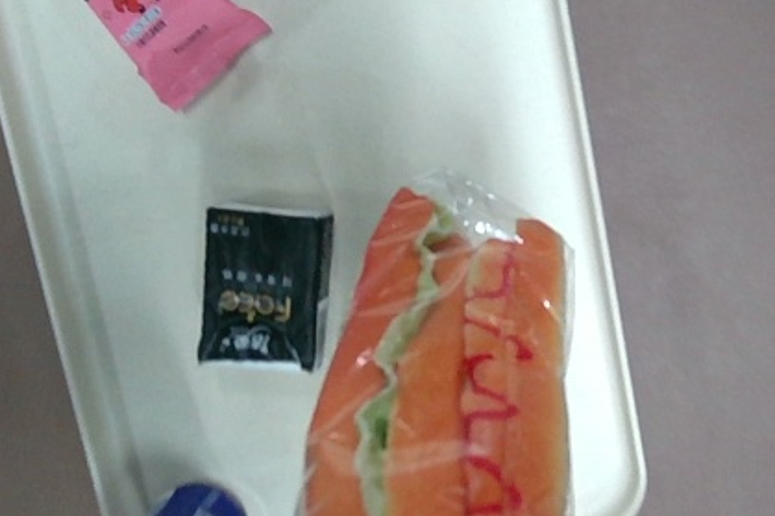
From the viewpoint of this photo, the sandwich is 4.4 inches away.
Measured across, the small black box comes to 2.1 inches.
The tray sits 12.8 inches from the camera.
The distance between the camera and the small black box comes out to 12.4 inches.
